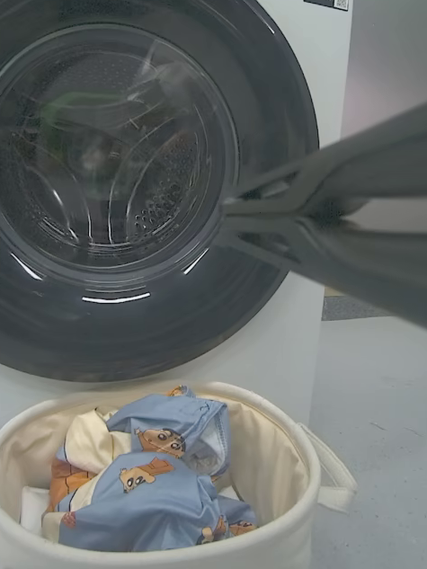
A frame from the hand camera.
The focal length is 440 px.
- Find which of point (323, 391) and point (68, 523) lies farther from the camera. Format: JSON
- {"value": "point (323, 391)"}
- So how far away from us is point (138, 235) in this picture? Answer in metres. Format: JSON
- {"value_m": 0.539}
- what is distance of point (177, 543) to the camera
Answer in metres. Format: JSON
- {"value_m": 0.360}
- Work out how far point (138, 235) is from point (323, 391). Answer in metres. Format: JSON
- {"value_m": 0.644}
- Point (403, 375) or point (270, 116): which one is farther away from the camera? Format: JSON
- {"value": "point (403, 375)"}
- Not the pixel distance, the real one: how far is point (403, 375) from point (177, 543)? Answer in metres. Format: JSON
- {"value_m": 0.909}
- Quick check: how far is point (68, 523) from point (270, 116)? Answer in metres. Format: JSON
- {"value_m": 0.449}
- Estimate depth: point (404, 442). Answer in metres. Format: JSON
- {"value_m": 0.872}
